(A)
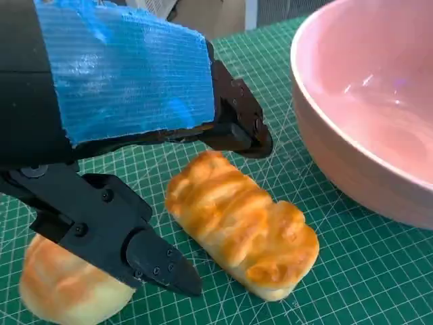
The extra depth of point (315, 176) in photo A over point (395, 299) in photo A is 5.6 cm.
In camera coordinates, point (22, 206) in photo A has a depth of 23.0 cm.
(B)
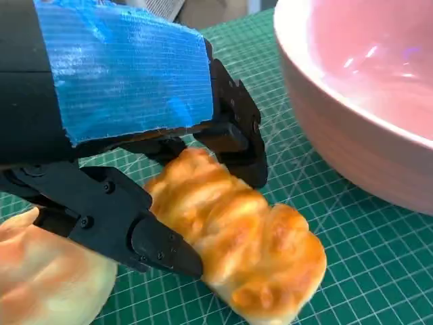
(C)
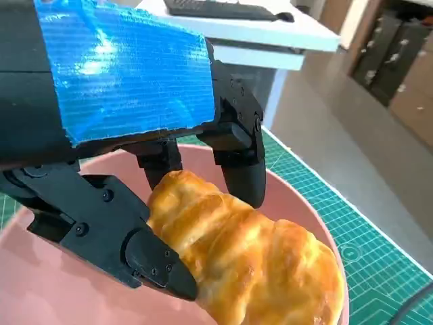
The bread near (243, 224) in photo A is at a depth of 16.6 cm.
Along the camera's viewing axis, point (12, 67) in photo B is 4.8 cm out.
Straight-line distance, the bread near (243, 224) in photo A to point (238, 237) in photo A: 0.9 cm.
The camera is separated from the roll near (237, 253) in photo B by 12.5 cm.
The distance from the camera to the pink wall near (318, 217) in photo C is 19.3 cm.
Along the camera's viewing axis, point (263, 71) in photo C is 114.4 cm out.
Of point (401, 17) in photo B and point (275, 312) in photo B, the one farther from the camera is point (401, 17) in photo B.
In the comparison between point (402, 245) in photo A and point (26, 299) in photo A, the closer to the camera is point (26, 299) in photo A.
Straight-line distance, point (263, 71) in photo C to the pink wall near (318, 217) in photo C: 105.6 cm.
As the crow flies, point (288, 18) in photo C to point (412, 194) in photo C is 119.0 cm.
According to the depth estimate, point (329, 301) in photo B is 14.3 cm from the camera.
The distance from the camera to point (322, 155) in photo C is 165.2 cm.
